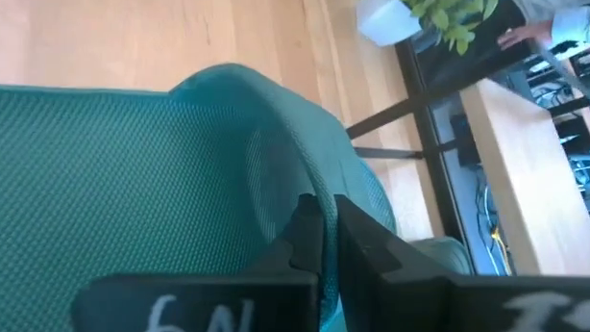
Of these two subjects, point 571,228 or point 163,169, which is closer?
point 163,169

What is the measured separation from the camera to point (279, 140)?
0.13m

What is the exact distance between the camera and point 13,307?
95 millimetres

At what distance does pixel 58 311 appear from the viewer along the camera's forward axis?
101 mm

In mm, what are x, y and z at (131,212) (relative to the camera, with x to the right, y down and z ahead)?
(-62, 17, 117)

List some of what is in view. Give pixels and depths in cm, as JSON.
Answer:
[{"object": "wide strap", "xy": [316, 172], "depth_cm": 9.6}]

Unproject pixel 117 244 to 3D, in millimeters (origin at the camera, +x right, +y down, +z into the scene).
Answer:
(-65, 29, 112)

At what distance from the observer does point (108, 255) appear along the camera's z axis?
0.11m

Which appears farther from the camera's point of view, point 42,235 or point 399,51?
point 399,51

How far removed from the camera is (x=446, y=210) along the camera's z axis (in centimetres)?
42.7

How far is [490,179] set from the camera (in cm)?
18.8

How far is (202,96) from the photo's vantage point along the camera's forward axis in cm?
13.7

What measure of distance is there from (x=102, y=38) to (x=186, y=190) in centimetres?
14.3

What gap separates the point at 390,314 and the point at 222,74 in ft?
0.35

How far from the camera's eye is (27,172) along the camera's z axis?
0.10 meters

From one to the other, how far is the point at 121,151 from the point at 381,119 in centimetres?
19.0

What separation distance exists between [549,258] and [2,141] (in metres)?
0.27

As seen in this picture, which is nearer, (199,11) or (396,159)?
(199,11)
